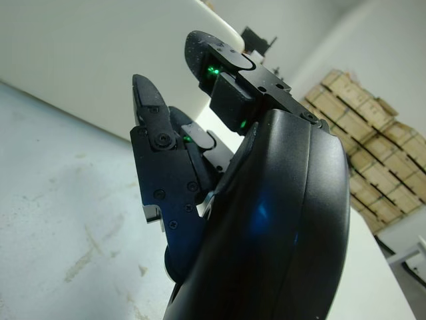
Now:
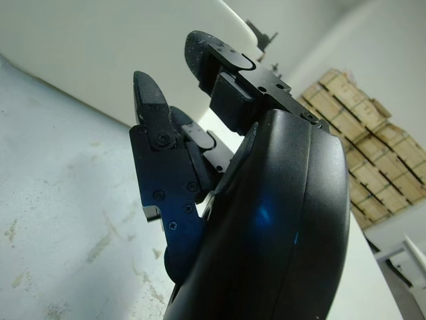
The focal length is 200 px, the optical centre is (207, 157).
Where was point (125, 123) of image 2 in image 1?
[113, 132]
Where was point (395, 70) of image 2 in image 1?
[399, 67]
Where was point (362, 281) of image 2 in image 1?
[374, 289]
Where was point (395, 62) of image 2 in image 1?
[398, 59]
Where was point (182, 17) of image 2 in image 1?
[163, 22]
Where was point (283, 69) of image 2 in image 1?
[284, 72]
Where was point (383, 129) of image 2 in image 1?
[391, 127]
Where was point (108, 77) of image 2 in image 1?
[94, 87]
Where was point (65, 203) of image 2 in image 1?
[44, 218]
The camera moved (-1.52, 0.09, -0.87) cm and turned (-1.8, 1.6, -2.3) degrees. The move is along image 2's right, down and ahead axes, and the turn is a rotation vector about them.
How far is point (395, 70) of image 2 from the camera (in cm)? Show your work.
In image 1: (399, 67)
Lens distortion: too large to triangulate
Depth ≈ 247.0 cm
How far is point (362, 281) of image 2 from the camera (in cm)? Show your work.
In image 1: (374, 289)
Lens distortion: too large to triangulate
Depth ≈ 37.9 cm
